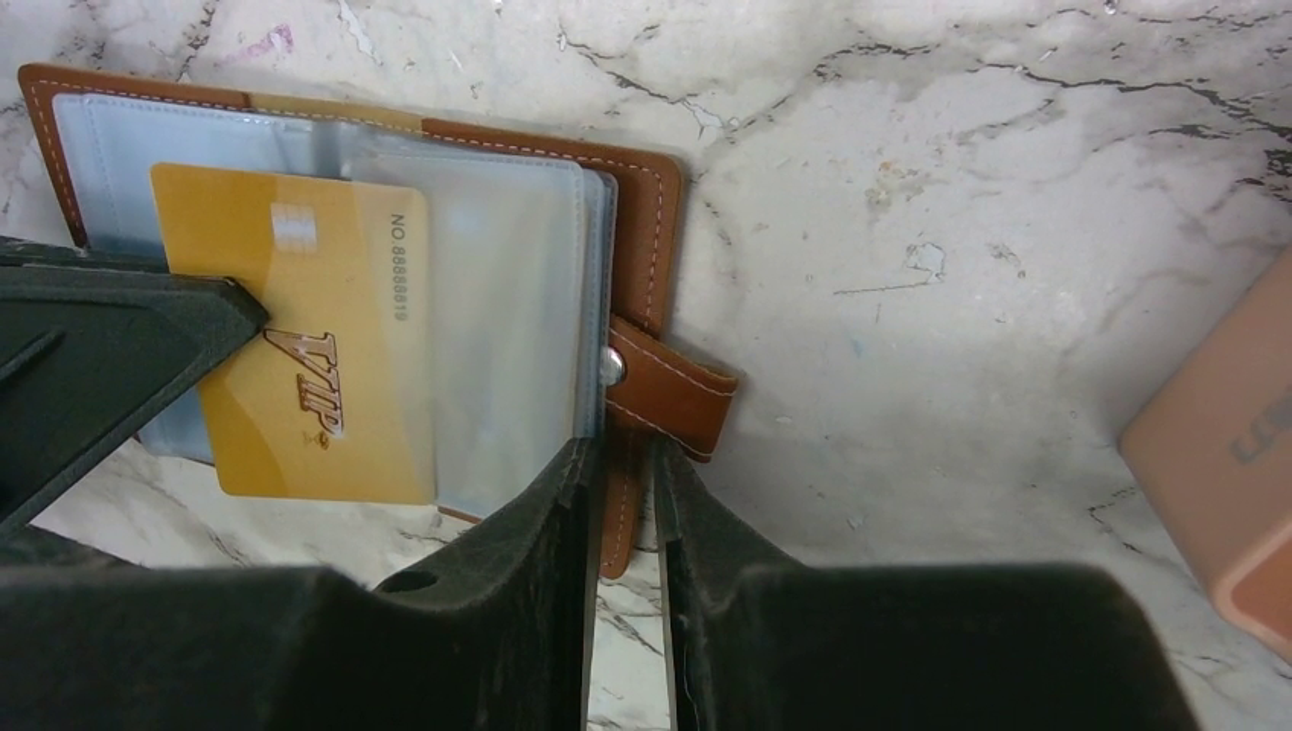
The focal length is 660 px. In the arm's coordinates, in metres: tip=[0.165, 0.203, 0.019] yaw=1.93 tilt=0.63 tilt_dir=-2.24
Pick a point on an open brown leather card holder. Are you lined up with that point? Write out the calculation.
Open brown leather card holder: pixel (646, 200)
Spot straight below the gripper: (635, 443)
Offset right in the picture ≈ 0.004 m
Offset up in the picture ≈ 0.055 m
Picture right, in the arm's axes = (cos(yaw), sin(yaw)) = (cos(1.93), sin(1.93)) = (-0.352, 0.936)
Picture up, in the arm's axes = (-sin(yaw), cos(yaw)) = (-0.936, -0.352)
Move = offset right × picture right + offset up × picture up = 0.004 × (-0.352, 0.936) + 0.055 × (-0.936, -0.352) = (-0.053, -0.016) m
Target = tip + move = (0.165, 0.203) + (-0.053, -0.016) = (0.112, 0.187) m
Length of the move = √((-0.053)² + (-0.016)²) = 0.055 m
Lined up (within 0.02 m)? 0.055 ≥ 0.02, so no
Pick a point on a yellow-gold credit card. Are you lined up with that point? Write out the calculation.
Yellow-gold credit card: pixel (305, 358)
Spot straight below the gripper: (635, 443)
Offset right in the picture ≈ -0.075 m
Offset up in the picture ≈ 0.020 m
Picture right, in the arm's axes = (cos(yaw), sin(yaw)) = (cos(1.93), sin(1.93)) = (-0.352, 0.936)
Picture up, in the arm's axes = (-sin(yaw), cos(yaw)) = (-0.936, -0.352)
Move = offset right × picture right + offset up × picture up = -0.075 × (-0.352, 0.936) + 0.020 × (-0.936, -0.352) = (0.008, -0.077) m
Target = tip + move = (0.165, 0.203) + (0.008, -0.077) = (0.173, 0.126) m
Length of the move = √(0.008² + (-0.077)²) = 0.077 m
Lined up (within 0.02 m)? 0.077 ≥ 0.02, so no
